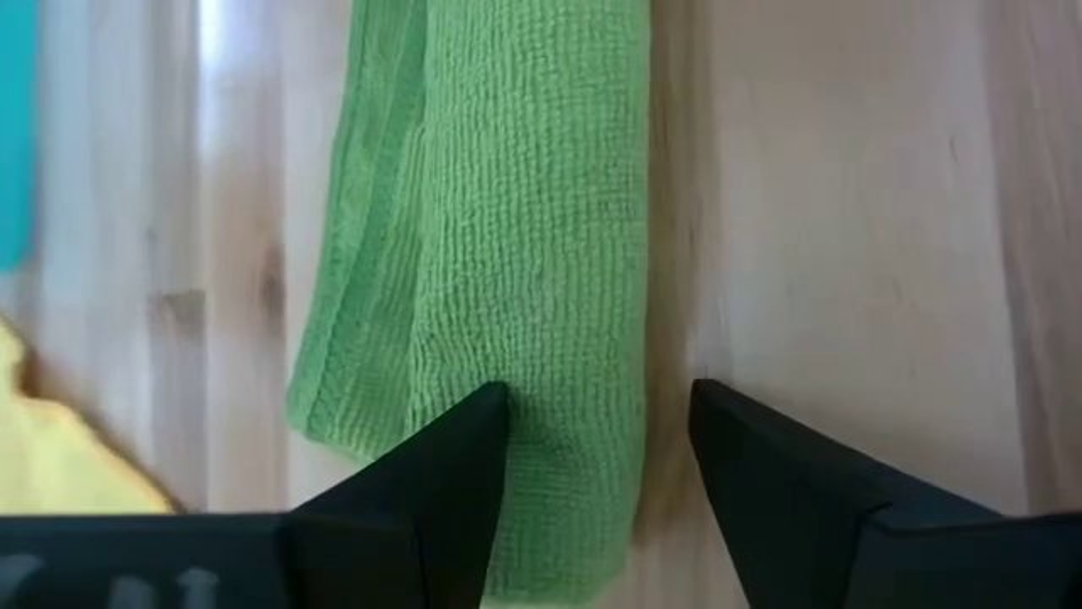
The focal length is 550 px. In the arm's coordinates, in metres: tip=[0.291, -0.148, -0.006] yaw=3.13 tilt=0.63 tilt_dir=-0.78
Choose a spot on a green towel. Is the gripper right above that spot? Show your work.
Green towel: pixel (482, 286)
Going straight down, the gripper lands at: (596, 405)
Gap right in the picture ≈ -0.017 m
Gap up in the picture ≈ 0.023 m
Picture right, in the arm's axes = (cos(yaw), sin(yaw)) = (cos(3.13), sin(3.13)) = (-1.000, 0.012)
Picture up, in the arm's axes = (-sin(yaw), cos(yaw)) = (-0.012, -1.000)
Move = gap right × picture right + gap up × picture up = -0.017 × (-1.000, 0.012) + 0.023 × (-0.012, -1.000) = (0.017, -0.023) m
Goal = tip + move = (0.291, -0.148) + (0.017, -0.023) = (0.308, -0.171) m
Length of the move = √(0.017² + (-0.023)²) = 0.029 m
Lined up (within 0.02 m)? 0.029 ≥ 0.02, so no
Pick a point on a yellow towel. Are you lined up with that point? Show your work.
Yellow towel: pixel (65, 476)
Going straight down, the gripper lands at: (596, 405)
Gap right in the picture ≈ -0.238 m
Gap up in the picture ≈ -0.042 m
Picture right, in the arm's axes = (cos(yaw), sin(yaw)) = (cos(3.13), sin(3.13)) = (-1.000, 0.012)
Picture up, in the arm's axes = (-sin(yaw), cos(yaw)) = (-0.012, -1.000)
Move = gap right × picture right + gap up × picture up = -0.238 × (-1.000, 0.012) + (-0.042) × (-0.012, -1.000) = (0.239, 0.039) m
Goal = tip + move = (0.291, -0.148) + (0.239, 0.039) = (0.530, -0.109) m
Length of the move = √(0.239² + 0.039²) = 0.242 m
Lined up (within 0.02 m)? 0.242 ≥ 0.02, so no
